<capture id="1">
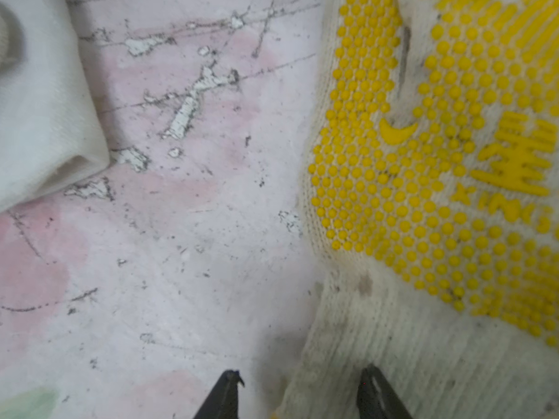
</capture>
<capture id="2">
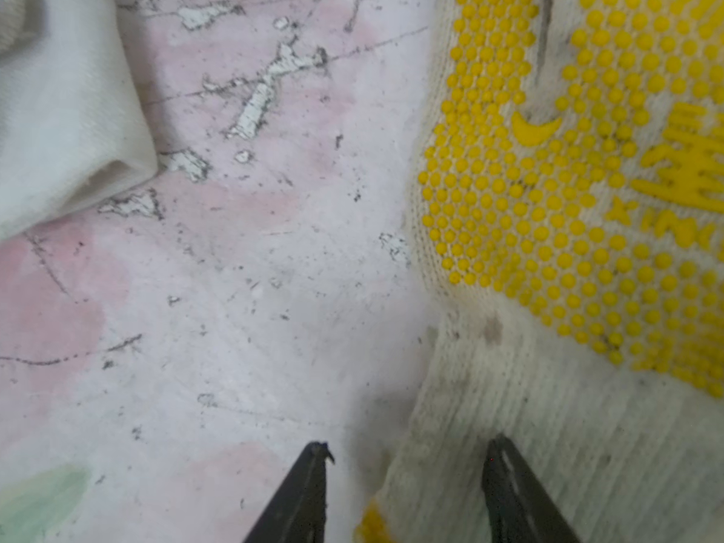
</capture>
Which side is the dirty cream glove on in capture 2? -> right
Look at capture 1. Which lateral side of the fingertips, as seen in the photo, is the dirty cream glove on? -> right
